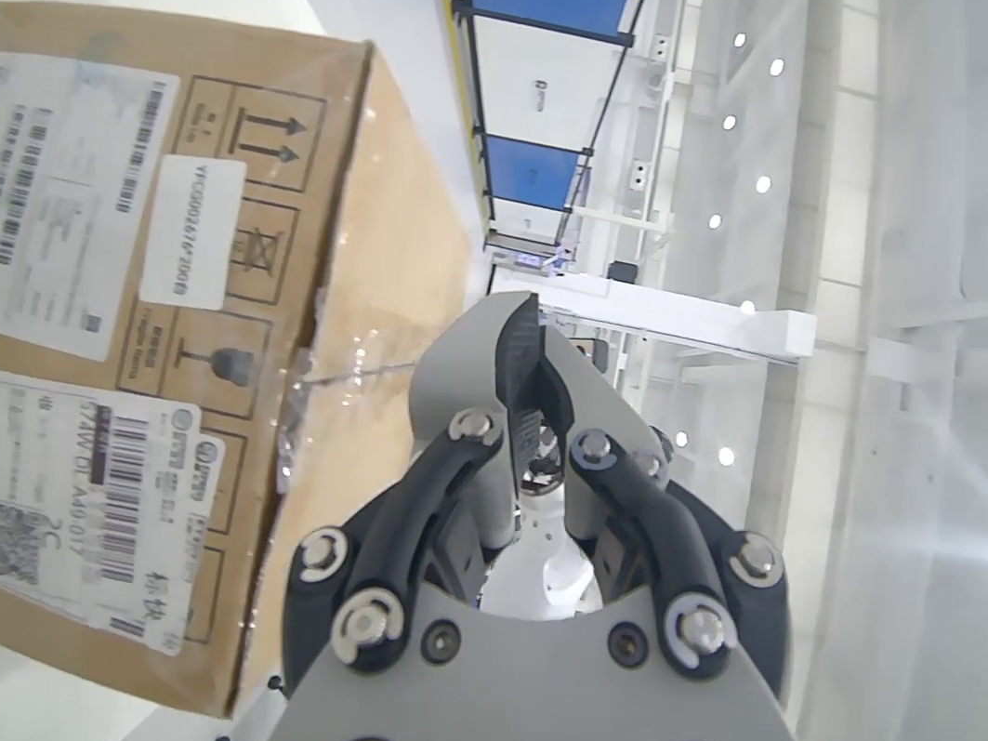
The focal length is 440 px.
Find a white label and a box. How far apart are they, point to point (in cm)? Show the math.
White label: at (196, 205), depth ≈ 12.1 cm
Box: at (159, 205), depth ≈ 12.0 cm
Difference across the image ≈ 1.0 cm
Depth difference = 12.1 − 12.0 = 0.1 cm
Straight-line distance = √(difference across the image² + depth difference²) = √(1.0² + 0.1²) = 1.0 cm
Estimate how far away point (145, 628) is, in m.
0.116
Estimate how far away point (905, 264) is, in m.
3.848
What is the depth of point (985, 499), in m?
2.883
